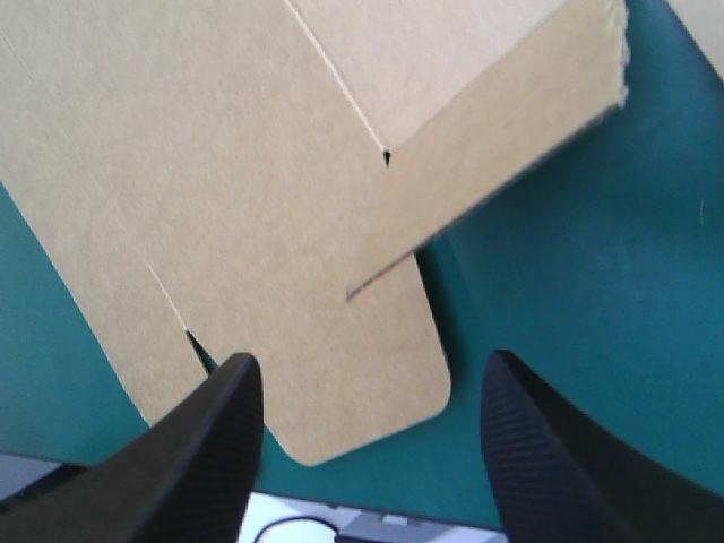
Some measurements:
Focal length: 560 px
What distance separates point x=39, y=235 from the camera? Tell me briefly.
15.7 inches from the camera.
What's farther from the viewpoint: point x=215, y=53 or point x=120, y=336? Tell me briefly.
Probably point x=120, y=336.
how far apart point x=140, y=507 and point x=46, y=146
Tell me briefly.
Looks like 13.8 inches.
